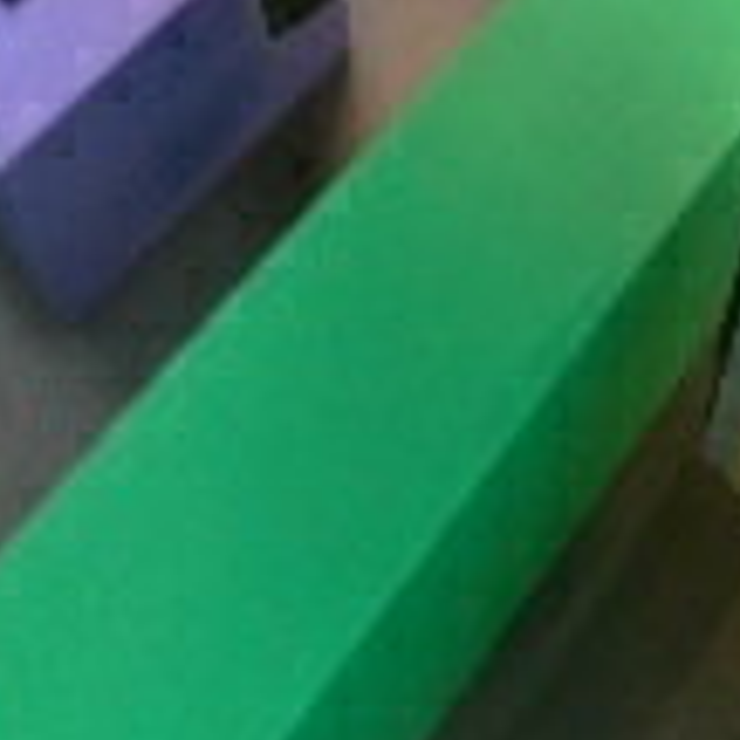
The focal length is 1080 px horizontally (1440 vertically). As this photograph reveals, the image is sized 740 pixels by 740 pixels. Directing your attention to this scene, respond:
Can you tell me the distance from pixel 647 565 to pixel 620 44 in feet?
0.183

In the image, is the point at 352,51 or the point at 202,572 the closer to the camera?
the point at 202,572

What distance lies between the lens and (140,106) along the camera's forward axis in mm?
175

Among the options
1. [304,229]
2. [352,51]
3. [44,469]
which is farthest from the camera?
[352,51]

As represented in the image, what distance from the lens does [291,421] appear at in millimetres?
128

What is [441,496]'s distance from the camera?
0.121 meters

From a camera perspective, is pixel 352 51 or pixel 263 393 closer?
pixel 263 393

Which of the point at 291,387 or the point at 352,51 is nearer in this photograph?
the point at 291,387

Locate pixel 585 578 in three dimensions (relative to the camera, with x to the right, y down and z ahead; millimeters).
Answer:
(31, 23, 153)

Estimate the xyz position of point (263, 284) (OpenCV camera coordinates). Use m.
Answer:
(-0.013, -0.008, 0.137)

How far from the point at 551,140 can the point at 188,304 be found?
0.071 metres

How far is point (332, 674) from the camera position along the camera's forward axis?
0.114 meters

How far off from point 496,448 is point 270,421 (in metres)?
0.027

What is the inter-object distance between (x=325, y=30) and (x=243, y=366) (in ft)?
0.268

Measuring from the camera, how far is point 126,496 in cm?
12.6

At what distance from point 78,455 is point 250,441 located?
57 mm

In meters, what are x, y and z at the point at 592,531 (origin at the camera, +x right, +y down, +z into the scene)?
(0.033, 0.018, 0.157)

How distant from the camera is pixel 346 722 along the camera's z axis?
12.1 cm

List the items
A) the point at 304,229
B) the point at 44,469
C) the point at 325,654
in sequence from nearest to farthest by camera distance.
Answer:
1. the point at 325,654
2. the point at 304,229
3. the point at 44,469

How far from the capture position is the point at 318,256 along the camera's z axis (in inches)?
5.42

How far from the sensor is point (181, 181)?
0.621 ft

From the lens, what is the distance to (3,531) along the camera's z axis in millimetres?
169

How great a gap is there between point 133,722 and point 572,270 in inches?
2.55
